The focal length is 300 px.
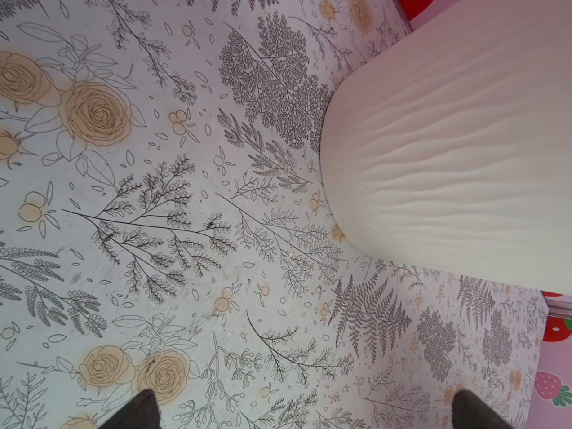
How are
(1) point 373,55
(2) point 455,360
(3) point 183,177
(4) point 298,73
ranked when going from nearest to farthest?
(3) point 183,177 < (4) point 298,73 < (1) point 373,55 < (2) point 455,360

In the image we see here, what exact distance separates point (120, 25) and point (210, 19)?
2.71 inches

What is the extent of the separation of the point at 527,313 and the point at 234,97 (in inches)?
31.44

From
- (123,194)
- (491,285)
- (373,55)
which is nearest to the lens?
(123,194)

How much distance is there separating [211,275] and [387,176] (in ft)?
0.542

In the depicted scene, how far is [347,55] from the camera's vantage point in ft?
1.149

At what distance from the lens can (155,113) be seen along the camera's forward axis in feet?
0.783

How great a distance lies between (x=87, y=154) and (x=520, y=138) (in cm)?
26.7

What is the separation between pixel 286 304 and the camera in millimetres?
296

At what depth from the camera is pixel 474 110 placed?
18.2 cm

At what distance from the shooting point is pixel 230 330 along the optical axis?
0.864 feet

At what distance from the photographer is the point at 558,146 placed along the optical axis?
14.7cm

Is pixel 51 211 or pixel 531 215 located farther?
pixel 51 211

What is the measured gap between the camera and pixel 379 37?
38.2cm

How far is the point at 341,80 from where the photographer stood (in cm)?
34.4

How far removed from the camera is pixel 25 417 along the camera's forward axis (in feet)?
0.625

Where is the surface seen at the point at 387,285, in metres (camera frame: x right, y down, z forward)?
(0.133, 0.087, 0.382)

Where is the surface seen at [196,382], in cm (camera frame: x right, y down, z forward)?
(-7.3, 12.9, 24.6)

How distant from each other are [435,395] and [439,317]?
11.2cm

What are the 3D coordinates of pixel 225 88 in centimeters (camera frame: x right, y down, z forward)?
(-5.1, -9.9, 26.9)

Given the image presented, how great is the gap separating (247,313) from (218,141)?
143 mm

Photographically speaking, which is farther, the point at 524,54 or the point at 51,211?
the point at 51,211
